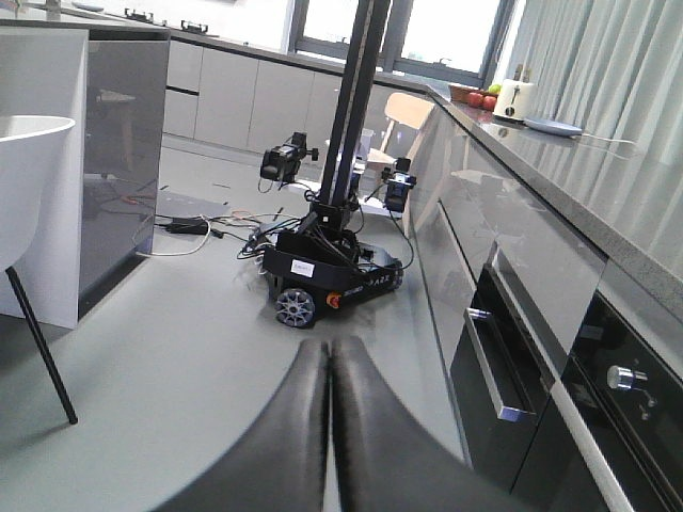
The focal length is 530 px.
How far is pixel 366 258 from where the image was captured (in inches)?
93.41

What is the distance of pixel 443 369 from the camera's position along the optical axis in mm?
1801

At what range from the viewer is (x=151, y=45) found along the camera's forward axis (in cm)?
187.7

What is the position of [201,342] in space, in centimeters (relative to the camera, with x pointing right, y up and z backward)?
(-42.0, -36.5, -175.9)

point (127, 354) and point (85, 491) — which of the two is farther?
point (127, 354)

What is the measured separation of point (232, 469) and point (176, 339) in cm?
178.2

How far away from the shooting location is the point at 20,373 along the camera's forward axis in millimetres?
1465

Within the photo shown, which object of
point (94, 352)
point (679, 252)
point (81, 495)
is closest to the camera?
point (679, 252)

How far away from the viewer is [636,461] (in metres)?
0.666

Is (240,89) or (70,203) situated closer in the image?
(70,203)

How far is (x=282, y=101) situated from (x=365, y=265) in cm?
209.5

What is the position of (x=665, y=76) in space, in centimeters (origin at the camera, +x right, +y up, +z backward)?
(125.6, 58.4, -197.4)

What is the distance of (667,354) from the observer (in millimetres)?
650

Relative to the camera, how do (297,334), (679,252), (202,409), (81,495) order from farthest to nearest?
1. (297,334)
2. (202,409)
3. (81,495)
4. (679,252)

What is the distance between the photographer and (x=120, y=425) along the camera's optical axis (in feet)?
4.475

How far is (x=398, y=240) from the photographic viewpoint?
3179 mm

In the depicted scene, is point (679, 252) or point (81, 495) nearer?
point (679, 252)

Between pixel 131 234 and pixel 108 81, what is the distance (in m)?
0.652

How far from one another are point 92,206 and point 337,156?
915 millimetres

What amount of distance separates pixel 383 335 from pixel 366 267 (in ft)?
1.025

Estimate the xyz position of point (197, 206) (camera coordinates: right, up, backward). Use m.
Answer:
(-0.740, 0.153, -3.020)

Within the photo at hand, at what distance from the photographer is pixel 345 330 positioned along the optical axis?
2.038 m

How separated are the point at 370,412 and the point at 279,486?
0.076 ft
